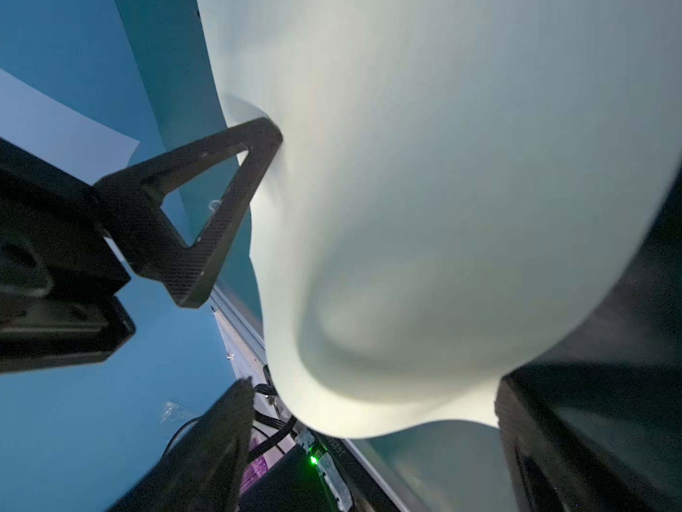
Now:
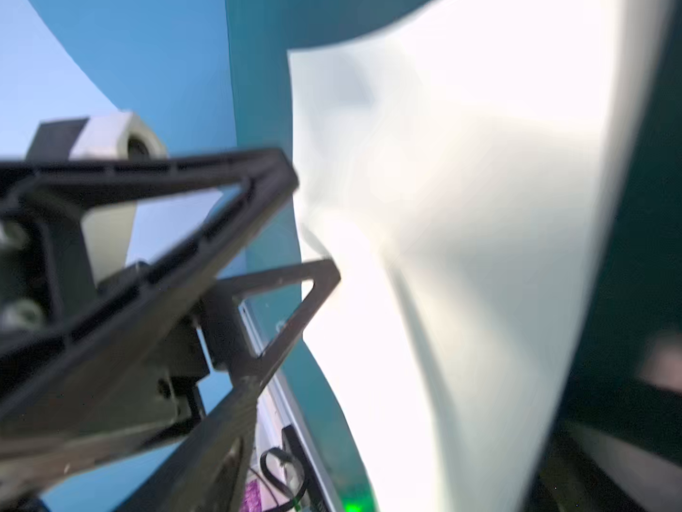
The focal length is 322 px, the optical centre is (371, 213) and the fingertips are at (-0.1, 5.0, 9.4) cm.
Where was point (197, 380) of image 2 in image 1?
[114, 289]
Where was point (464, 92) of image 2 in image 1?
out of view
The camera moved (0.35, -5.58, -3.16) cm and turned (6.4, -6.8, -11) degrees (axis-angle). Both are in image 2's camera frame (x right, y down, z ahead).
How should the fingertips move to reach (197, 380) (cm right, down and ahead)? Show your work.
In image 1: (114, 289)
Lens distortion: small
Without the rotation = (114, 289) rotated by (-6.4, 6.8, 11) degrees = (154, 275)
Disparity in y = 275 − 380 = -105 px
Pixels from centre = 275 − 213 = 62 px
Depth = (focal length × move down − pixels from centre × move ahead) / disparity = (322 × (-5.58) − 62 × (-3.16)) / (-105) = (-1796.76 − (-195.92)) / (-105) = -1600.84 / (-105) = 15.2 cm
Right of the camera ≈ -8.2 cm
Down from the camera ≈ 7.4 cm
From the fingertips = (right, down, depth) − fingertips = (-8.2, 7.4, 15.2) − (-0.1, 5.0, 9.4) = (-8.1, 2.4, 5.8) cm
Is that point where the fingertips would close? no
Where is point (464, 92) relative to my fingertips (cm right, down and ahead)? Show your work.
In image 1: out of view, so can't triangulate
Depth ≈ 8.5 cm
Right of the camera ≈ 2.5 cm
Down from the camera ≈ -3.0 cm
From the fingertips = (right, down, depth) − fingertips = (2.5, -3.0, 8.5) − (-0.1, 5.0, 9.4) = (2.6, -8.0, -0.9) cm
Is that point where the fingertips would close? no
